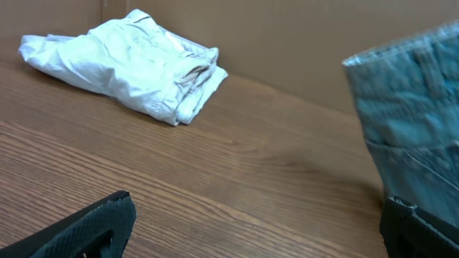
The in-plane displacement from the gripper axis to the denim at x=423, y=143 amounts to 6.2 inches to the right and 2.5 inches down.
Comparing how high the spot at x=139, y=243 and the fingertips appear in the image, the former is lower.
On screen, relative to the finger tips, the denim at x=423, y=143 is higher.
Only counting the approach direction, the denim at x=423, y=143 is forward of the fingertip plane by 5.5 inches.
